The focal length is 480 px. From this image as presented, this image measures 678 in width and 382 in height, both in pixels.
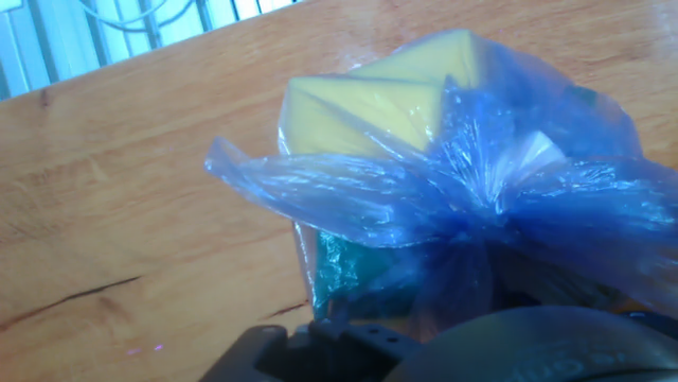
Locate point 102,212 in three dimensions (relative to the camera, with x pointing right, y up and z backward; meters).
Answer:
(-0.195, -0.016, -0.386)

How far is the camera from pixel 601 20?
0.34 metres

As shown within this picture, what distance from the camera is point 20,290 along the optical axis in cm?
39.5

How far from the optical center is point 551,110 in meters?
0.25

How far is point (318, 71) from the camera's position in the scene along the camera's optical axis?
1.194 feet

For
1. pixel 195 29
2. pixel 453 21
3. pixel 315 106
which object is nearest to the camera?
pixel 315 106

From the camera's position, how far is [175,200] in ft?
1.25

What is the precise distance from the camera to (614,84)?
34.4 centimetres

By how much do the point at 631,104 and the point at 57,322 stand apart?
1.553 ft

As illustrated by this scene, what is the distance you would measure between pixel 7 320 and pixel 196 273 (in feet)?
0.55

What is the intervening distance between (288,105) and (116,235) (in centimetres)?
19.3

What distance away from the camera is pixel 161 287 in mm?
383

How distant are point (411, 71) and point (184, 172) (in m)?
0.20

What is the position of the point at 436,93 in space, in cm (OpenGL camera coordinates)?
(4.7, 5.1, -24.5)

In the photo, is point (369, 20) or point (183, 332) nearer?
point (369, 20)

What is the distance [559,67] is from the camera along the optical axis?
0.35m

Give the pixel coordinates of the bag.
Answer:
(445, 191)
